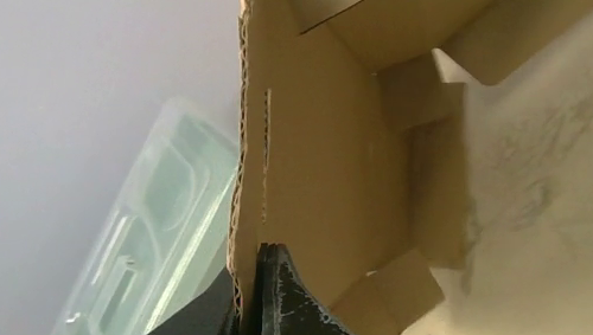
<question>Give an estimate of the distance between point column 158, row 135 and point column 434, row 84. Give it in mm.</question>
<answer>283</answer>
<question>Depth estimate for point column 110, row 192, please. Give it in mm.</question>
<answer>661</answer>
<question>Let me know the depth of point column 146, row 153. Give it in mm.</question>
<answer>544</answer>
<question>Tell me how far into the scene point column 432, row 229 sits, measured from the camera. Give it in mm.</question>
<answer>487</answer>
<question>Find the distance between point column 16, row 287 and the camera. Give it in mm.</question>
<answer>649</answer>
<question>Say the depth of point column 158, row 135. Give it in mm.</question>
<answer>536</answer>
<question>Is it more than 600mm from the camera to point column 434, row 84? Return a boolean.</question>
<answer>False</answer>
